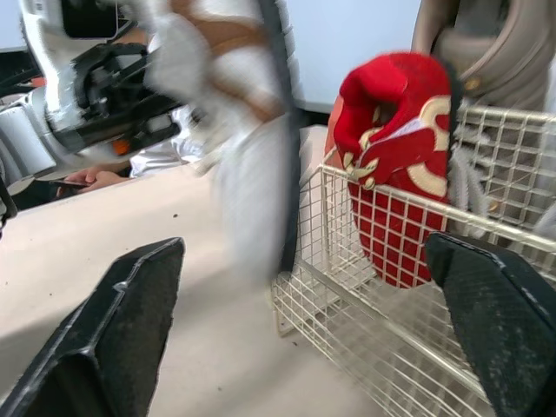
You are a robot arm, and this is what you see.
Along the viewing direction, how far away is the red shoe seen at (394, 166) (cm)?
The red shoe seen at (394, 166) sits 20.4 cm from the camera.
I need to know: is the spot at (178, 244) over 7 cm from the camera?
Yes
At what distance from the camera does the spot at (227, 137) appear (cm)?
The spot at (227, 137) lies at roughly 13.1 cm from the camera.
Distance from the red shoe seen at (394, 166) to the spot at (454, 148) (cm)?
A straight line from the spot at (454, 148) to the red shoe seen at (394, 166) would be 6.0 cm long.
